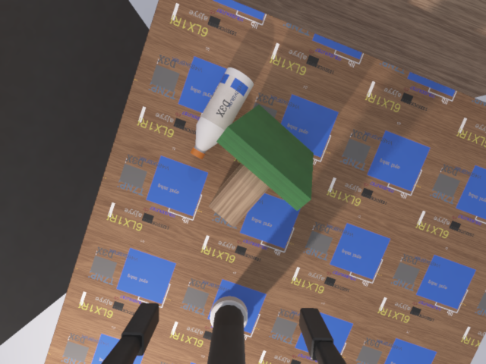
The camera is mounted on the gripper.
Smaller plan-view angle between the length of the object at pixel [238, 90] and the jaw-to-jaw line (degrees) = 63
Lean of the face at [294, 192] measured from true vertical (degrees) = 65
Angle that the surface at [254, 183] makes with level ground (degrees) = 0
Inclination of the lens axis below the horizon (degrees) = 84
